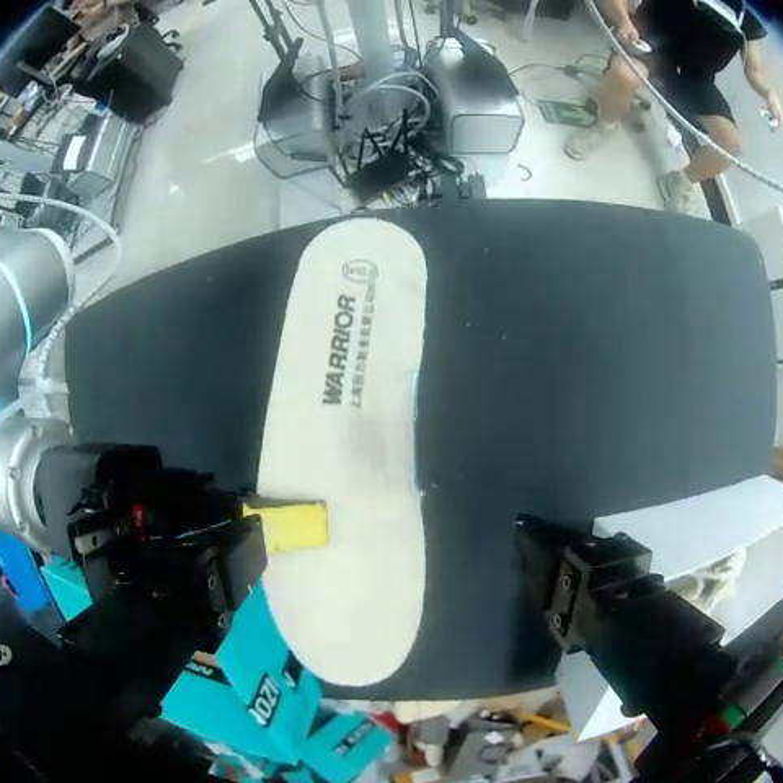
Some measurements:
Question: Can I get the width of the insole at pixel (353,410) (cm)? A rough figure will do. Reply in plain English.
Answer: The span of the insole at pixel (353,410) from edge to edge is 7 cm.

